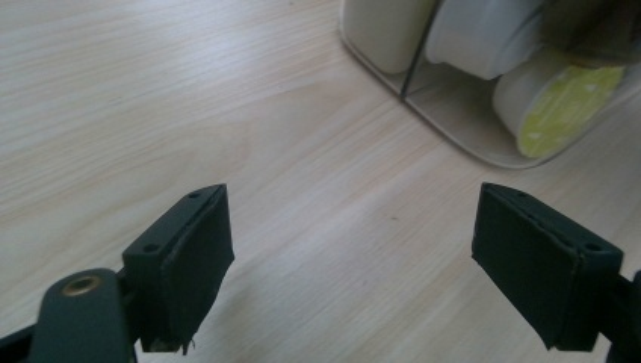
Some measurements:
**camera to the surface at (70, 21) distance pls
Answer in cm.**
~18.8 cm

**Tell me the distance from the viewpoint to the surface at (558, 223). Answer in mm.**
~71 mm

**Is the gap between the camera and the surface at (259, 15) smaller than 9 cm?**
No

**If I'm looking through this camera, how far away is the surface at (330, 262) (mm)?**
~130 mm

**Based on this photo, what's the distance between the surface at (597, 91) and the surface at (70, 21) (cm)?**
~26.5 cm

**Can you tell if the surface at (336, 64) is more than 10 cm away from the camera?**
Yes

